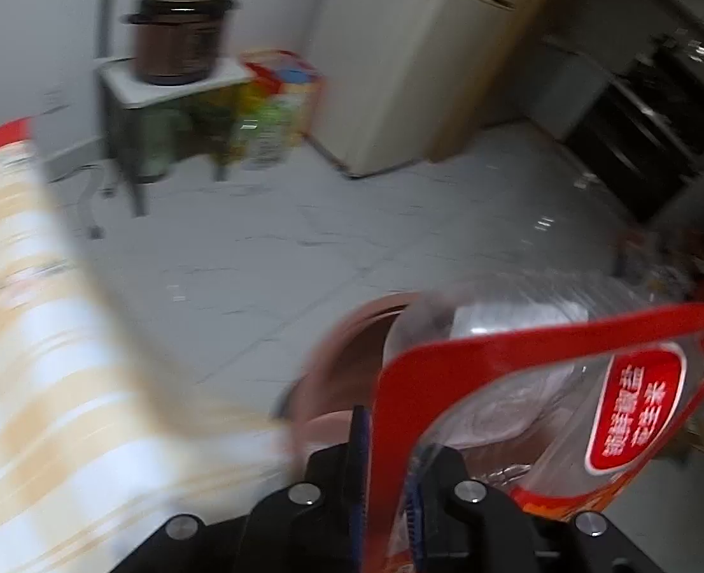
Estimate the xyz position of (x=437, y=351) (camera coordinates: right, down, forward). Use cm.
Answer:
(1.6, 1.2, 7.1)

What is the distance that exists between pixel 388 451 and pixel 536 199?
224.5 cm

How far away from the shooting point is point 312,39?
4.326 feet

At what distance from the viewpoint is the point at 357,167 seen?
1469 mm

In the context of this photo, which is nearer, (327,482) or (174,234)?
(327,482)

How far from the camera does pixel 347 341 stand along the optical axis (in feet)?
1.03

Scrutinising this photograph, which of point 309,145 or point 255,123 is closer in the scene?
point 255,123

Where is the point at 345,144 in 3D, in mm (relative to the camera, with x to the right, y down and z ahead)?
(-32, -549, 1451)

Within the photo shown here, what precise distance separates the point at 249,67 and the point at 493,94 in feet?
3.51

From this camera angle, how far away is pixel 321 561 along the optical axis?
0.06 meters

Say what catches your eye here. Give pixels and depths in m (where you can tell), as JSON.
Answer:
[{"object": "red snack bag", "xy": [542, 417]}, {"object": "pink basin", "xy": [332, 359], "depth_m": 0.296}]

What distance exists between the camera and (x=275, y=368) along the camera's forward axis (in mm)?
1010

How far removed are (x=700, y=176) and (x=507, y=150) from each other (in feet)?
4.79

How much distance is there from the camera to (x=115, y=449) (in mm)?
153

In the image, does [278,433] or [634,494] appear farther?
[634,494]

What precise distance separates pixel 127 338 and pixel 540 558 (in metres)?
0.25

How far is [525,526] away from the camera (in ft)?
0.20

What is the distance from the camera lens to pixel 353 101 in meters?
1.32
